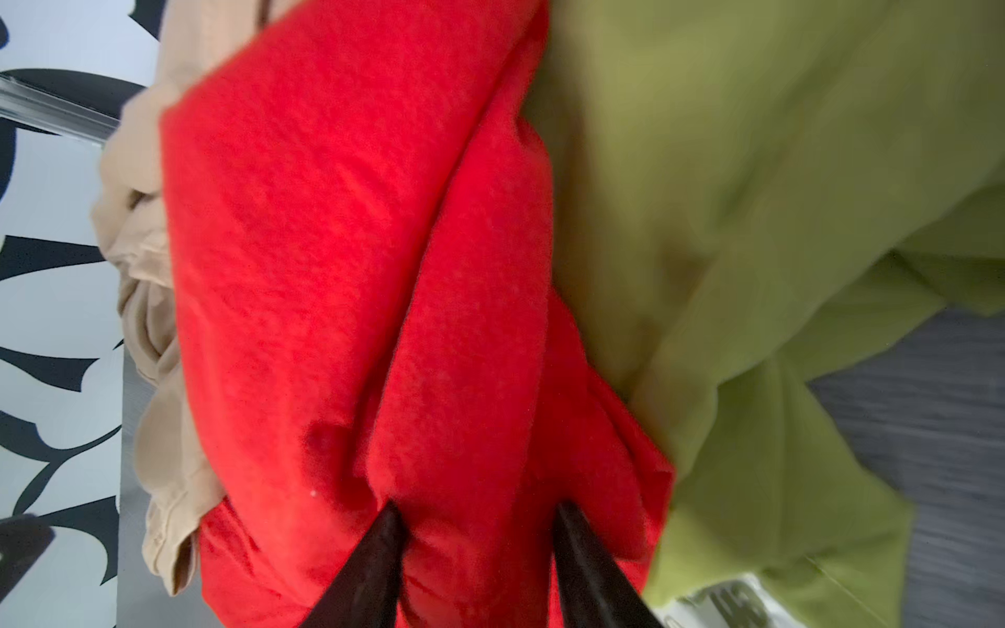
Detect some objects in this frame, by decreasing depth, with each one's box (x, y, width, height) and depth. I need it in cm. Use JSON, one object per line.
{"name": "beige cloth", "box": [92, 0, 206, 596], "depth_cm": 17.8}
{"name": "olive green cloth", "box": [525, 0, 480, 628], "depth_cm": 6.6}

